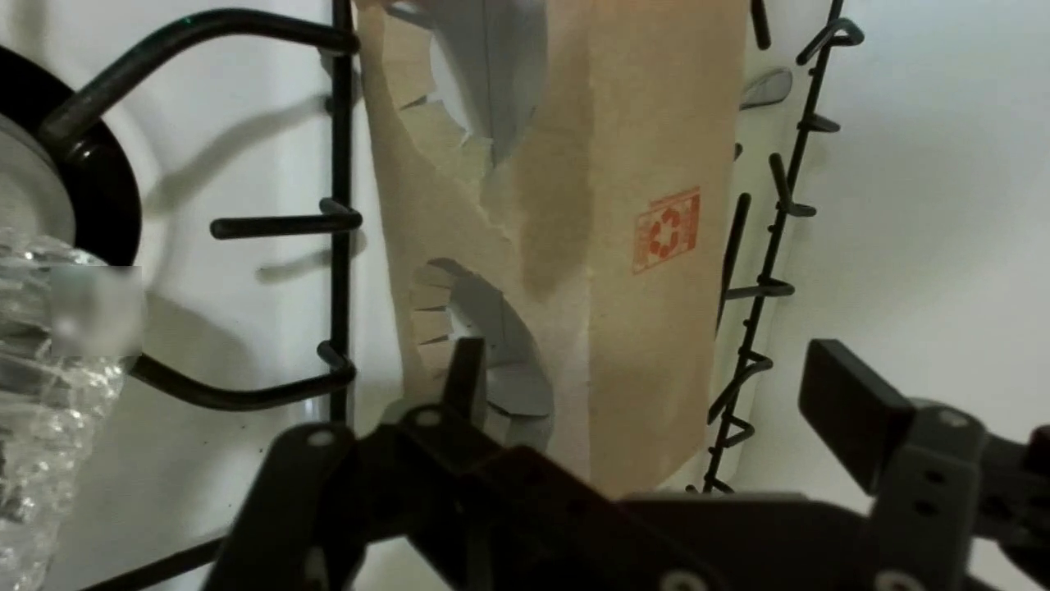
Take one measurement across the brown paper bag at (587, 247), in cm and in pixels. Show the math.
Actual span ≈ 12.4 cm
Edges: (387, 247), (722, 247)
Span in pixels = 722 - 387 = 335 px
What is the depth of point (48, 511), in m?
0.129
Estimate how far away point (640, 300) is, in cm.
18.4
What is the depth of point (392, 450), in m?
0.113
